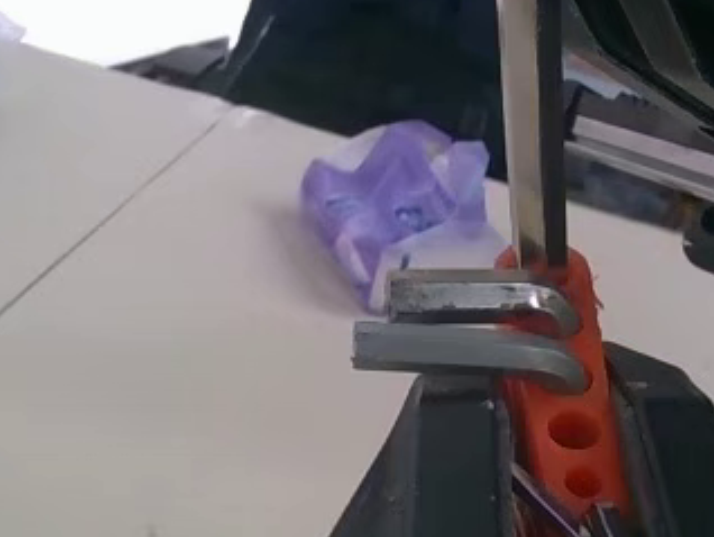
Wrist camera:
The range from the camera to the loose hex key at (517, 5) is 7.6 centimetres.
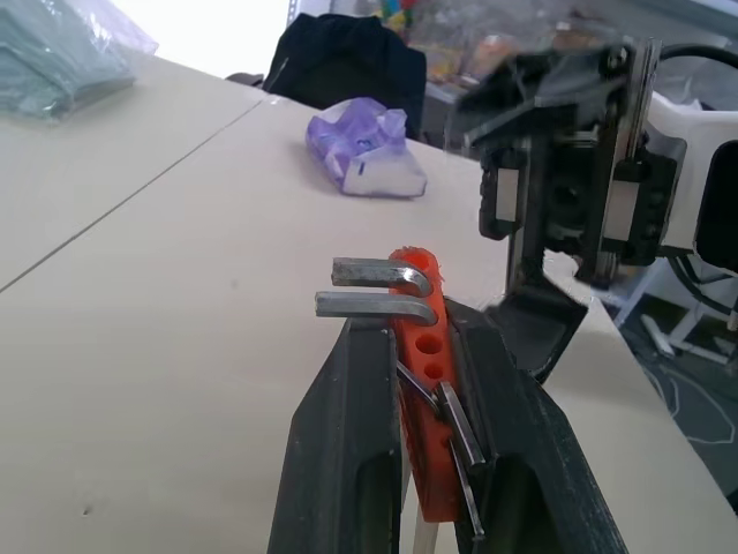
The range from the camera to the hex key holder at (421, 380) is 7.7 centimetres.
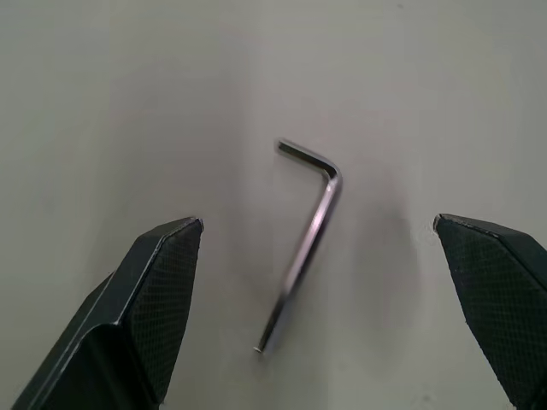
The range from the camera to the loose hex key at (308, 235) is 11.5 centimetres.
